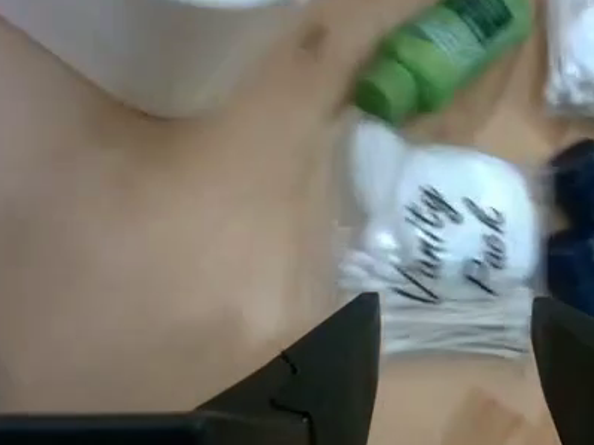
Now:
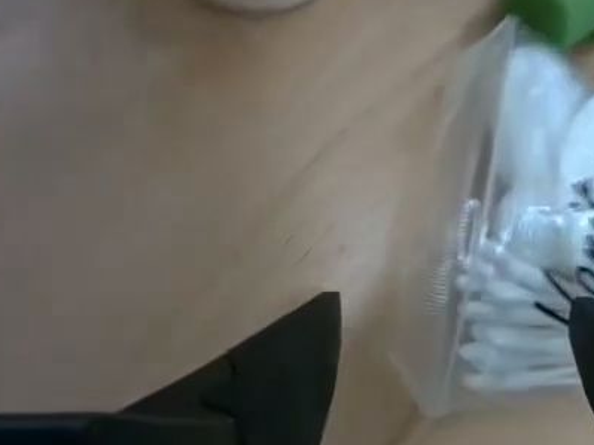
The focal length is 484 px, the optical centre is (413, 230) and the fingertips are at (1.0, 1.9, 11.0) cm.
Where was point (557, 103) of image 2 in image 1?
[390, 159]
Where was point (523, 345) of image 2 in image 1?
[394, 321]
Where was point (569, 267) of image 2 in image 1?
[413, 262]
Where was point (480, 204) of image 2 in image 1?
[350, 228]
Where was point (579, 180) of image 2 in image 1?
[411, 206]
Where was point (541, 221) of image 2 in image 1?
[390, 234]
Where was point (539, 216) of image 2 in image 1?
[388, 231]
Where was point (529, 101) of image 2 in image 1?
[373, 160]
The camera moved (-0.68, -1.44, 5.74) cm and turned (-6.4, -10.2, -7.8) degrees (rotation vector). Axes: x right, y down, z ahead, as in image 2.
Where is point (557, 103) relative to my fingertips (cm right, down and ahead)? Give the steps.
Match in image 1: (390, 159)
Lens distortion: small
Without the rotation = (390, 159) rotated by (6.4, 10.2, 7.8) degrees = (491, 105)
Disparity in x = 491 - 557 = -66 px
Pixels from centre = 491 - 413 = 78 px
Depth = (focal length · move right - pixels from centre · move ahead) / disparity = (484 · (-0.68) - 78 · 5.74) / (-66) = (-329.12 - 447.72) / (-66) = -776.84 / (-66) = 11.8 cm
Right of the camera = (x - centre x) · depth / focal length = (557 - 413) · 11.8 / 484 = 3.5 cm
Down from the camera = (y - centre y) · depth / focal length = (103 - 230) · 11.8 / 484 = -3.1 cm
Offset = (right, down, depth) - fingertips = (3.5, -3.1, 11.8) - (1.0, 1.9, 11.0) = (2.5, -5.0, 0.8) cm
Between the fingers? no
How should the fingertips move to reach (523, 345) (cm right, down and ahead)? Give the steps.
Match in image 1: (394, 321)
Lens distortion: small
Without the rotation = (394, 321) rotated by (6.4, 10.2, 7.8) degrees = (472, 269)
Disparity in y = 269 - 345 = -76 px
Pixels from centre = 269 - 230 = 39 px
Depth = (focal length · move down - pixels from centre · move ahead) / disparity = (484 · (-1.44) - 39 · 5.74) / (-76) = (-696.96 - 223.86) / (-76) = -920.82 / (-76) = 12.1 cm
Right of the camera = (x - centre x) · depth / focal length = (523 - 413) · 12.1 / 484 = 2.8 cm
Down from the camera = (y - centre y) · depth / focal length = (345 - 230) · 12.1 / 484 = 2.9 cm
Offset = (right, down, depth) - fingertips = (2.8, 2.9, 12.1) - (1.0, 1.9, 11.0) = (1.8, 1.0, 1.1) cm
Between the fingers? maybe
